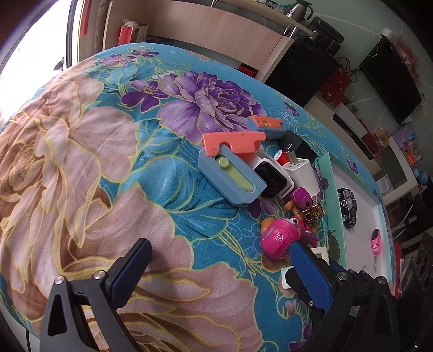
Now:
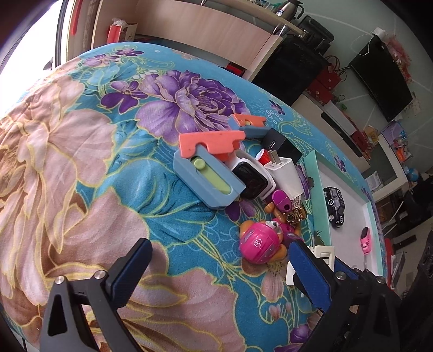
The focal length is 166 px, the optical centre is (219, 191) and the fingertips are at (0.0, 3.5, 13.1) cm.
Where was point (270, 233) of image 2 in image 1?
[291, 229]
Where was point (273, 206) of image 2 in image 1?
[292, 204]
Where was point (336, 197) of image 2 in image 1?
[349, 198]
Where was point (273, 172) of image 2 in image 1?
[291, 172]
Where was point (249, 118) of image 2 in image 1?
[266, 120]
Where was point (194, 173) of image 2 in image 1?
[219, 172]
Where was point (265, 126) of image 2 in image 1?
[282, 128]
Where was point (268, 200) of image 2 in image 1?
[286, 199]
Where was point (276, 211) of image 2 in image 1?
[295, 209]
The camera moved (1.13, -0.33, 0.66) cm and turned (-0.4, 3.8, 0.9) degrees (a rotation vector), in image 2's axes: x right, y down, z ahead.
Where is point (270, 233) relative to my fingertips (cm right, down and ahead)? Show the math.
In image 1: (291, 229)
Lens distortion: small
With the camera's turn undone = (291, 229) rotated by (0.4, -3.8, -0.9) degrees = (279, 226)
Parallax in x = 279 − 270 = 9 px, too small to triangulate
Estimated depth ≈ 12.3 cm
Right of the camera ≈ 4.0 cm
Down from the camera ≈ 3.3 cm
From the fingertips = (right, down, depth) − fingertips = (4.0, 3.3, 12.3) − (0.0, 3.5, 13.1) = (4.0, -0.2, -0.8) cm
Would closing now pinch that exact spot? maybe
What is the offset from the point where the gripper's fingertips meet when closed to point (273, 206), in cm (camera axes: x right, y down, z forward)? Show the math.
In image 1: (292, 204)
Lens distortion: small
With the camera's turn undone = (292, 204) rotated by (0.4, -3.8, -0.9) degrees = (279, 201)
Parallax in x = 279 − 273 = 6 px, too small to triangulate
Estimated depth ≈ 16.0 cm
Right of the camera ≈ 5.4 cm
Down from the camera ≈ 1.5 cm
From the fingertips = (right, down, depth) − fingertips = (5.4, 1.5, 16.0) − (0.0, 3.5, 13.1) = (5.4, -2.0, 2.9) cm
Would closing now pinch that exact spot? no
